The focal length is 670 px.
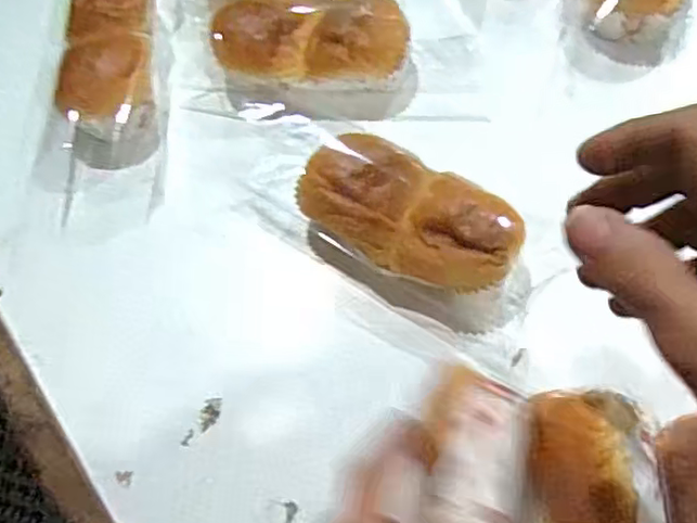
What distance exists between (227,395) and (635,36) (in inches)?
15.13

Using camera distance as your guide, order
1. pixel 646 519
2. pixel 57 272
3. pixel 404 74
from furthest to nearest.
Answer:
pixel 404 74
pixel 57 272
pixel 646 519

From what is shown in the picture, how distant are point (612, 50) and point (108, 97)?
36.4 cm

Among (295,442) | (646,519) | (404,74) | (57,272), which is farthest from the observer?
(404,74)

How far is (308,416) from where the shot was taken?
396 millimetres

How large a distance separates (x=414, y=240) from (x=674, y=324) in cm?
21.5

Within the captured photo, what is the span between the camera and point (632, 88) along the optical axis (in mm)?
482

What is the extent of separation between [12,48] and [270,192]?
0.263 meters

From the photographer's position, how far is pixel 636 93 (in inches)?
18.89

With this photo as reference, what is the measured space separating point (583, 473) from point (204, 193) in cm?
30.4

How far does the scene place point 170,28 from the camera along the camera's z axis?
0.568m

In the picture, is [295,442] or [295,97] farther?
[295,97]

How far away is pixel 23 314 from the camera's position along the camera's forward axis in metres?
0.443

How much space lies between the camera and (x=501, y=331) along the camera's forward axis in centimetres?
40.6

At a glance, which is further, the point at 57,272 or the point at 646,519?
the point at 57,272

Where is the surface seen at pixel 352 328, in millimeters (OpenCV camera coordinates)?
(3, 41, 418)

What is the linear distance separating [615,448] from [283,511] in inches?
7.08

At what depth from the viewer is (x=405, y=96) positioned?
0.503 m

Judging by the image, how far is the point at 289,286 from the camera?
1.431 feet

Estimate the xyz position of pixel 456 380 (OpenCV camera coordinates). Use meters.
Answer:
(0.051, 0.056, 0.313)

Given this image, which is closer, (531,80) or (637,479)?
(637,479)

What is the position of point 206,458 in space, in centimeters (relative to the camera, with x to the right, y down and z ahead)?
(-8.1, 11.4, 39.2)

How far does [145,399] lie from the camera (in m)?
0.409
